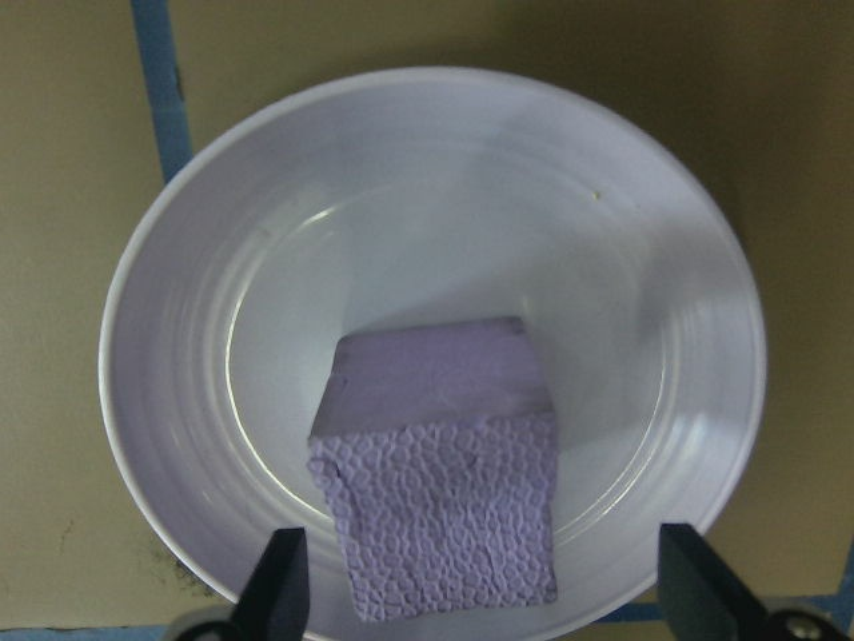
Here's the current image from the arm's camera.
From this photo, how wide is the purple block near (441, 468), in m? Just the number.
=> 0.057
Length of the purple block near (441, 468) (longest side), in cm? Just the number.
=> 8.2
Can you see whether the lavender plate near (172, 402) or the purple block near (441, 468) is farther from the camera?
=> lavender plate
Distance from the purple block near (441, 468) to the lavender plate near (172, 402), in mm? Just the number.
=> 99
